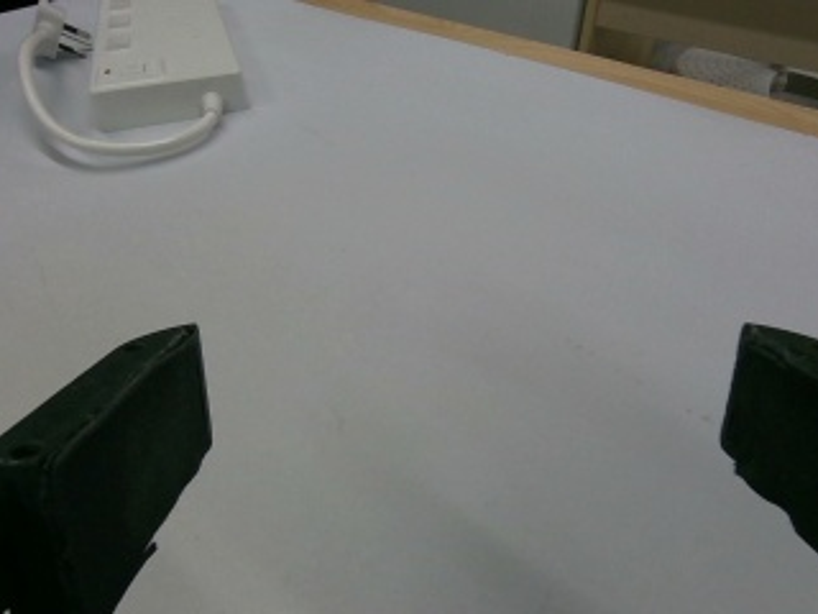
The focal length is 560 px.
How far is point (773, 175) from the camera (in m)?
0.288
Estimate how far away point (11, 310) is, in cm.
21.8
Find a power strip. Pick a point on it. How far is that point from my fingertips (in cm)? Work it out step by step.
Where the fingertips would meet: pixel (459, 339), depth: about 11.2 cm
Power strip: pixel (162, 44), depth: about 36.1 cm
Ahead = object depth - fingertip depth = 36.1 - 11.2 = 24.9 cm
Right of the fingertips: about -17.4 cm
Down from the fingertips: about -17.7 cm
Straight-line distance = sqrt(ahead^2 + right^2 + down^2) = sqrt(24.9^2 + (-17.4)^2 + (-17.7)^2) = 35.2 cm
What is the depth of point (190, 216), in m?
0.264
